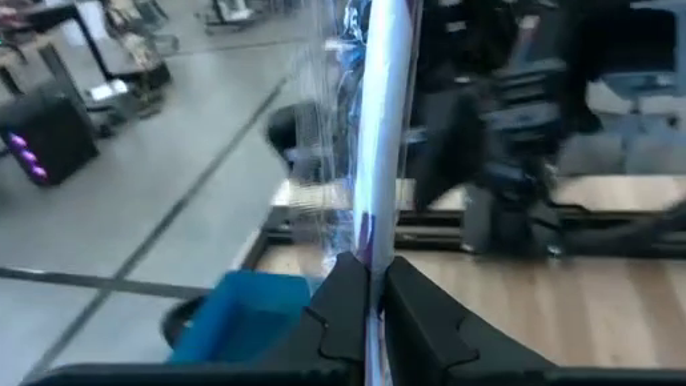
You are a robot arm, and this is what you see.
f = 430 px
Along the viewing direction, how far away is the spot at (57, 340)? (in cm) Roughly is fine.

178 centimetres

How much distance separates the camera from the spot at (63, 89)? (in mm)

3141 millimetres

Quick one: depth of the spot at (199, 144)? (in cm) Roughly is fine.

315 centimetres

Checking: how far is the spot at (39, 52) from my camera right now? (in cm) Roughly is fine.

320 centimetres

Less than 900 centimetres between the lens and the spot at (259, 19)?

Yes

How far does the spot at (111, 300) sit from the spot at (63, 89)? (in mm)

2009 millimetres

